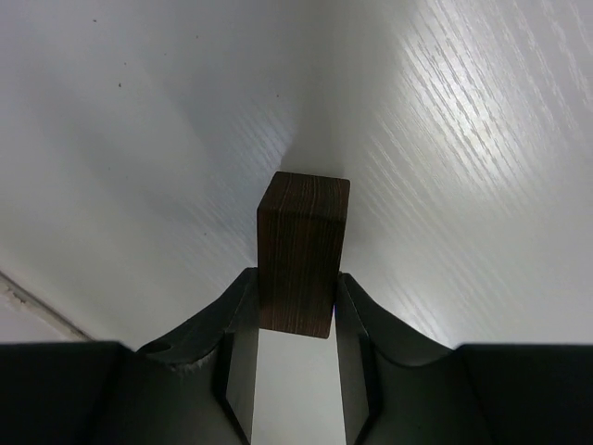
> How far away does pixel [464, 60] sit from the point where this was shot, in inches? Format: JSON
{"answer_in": 4.6}
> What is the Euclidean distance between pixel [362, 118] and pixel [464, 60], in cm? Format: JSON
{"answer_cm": 3.7}
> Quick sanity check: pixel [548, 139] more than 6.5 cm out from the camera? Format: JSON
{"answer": true}
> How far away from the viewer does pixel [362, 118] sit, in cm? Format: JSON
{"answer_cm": 13.1}
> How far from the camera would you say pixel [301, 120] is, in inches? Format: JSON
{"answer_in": 5.3}
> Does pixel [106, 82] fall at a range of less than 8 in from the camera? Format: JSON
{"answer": true}
